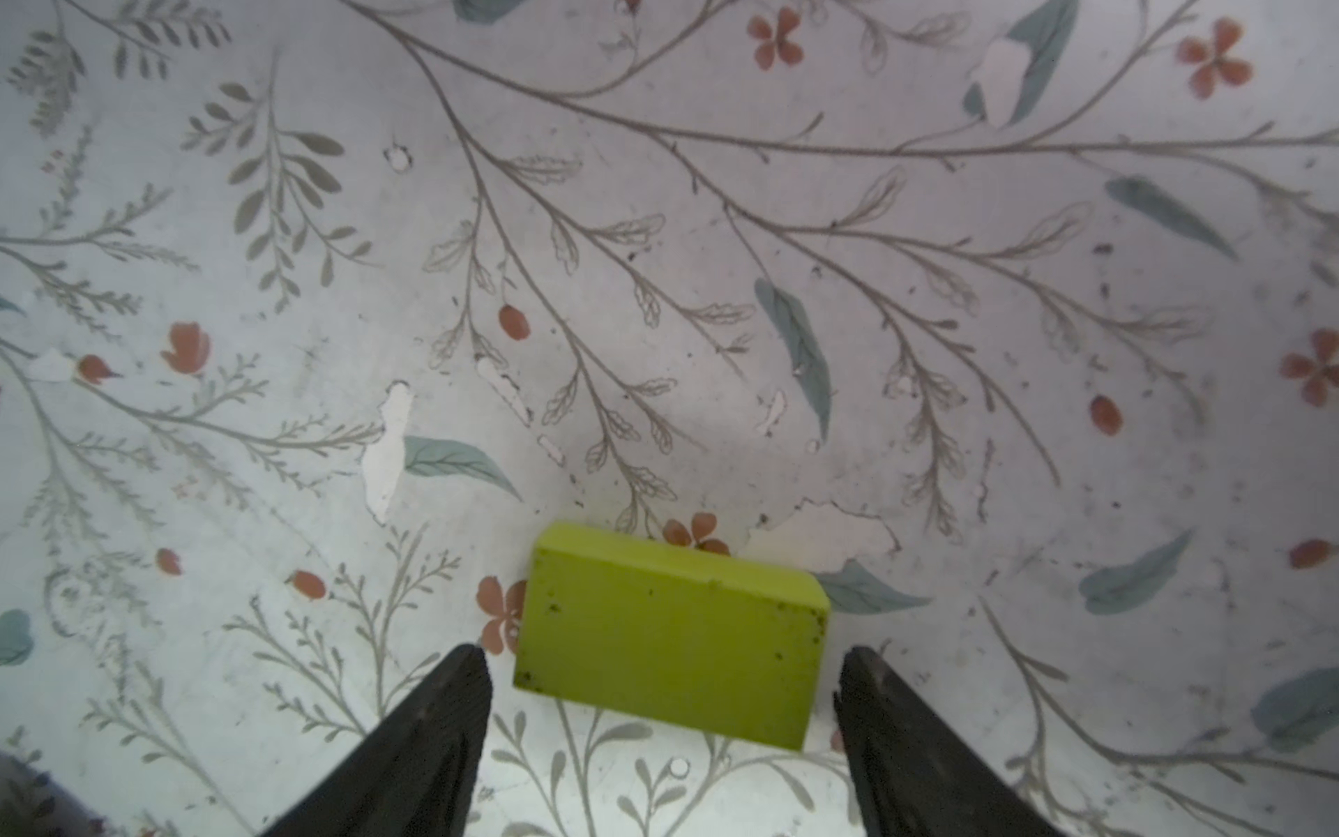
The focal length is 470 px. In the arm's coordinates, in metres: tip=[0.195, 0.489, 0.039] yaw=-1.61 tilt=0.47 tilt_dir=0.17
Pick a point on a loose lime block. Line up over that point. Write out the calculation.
Loose lime block: at (674, 637)
Spot straight below the gripper: (666, 678)
Gap right in the image ≈ 0.002 m
Gap up in the image ≈ 0.008 m
Image right, in the arm's axes = (cos(yaw), sin(yaw)) = (cos(-1.61), sin(-1.61)) = (-0.039, -0.999)
Image up, in the arm's axes = (-sin(yaw), cos(yaw)) = (0.999, -0.039)
Move = gap right * image right + gap up * image up = 0.002 * (-0.039, -0.999) + 0.008 * (0.999, -0.039) = (0.008, -0.002) m
New position = tip + move = (0.195, 0.489) + (0.008, -0.002) = (0.203, 0.487) m
Length of the move = sqrt(0.008^2 + (-0.002)^2) = 0.008 m
Lined up already (within 0.02 m)? 0.008 < 0.02, so yes
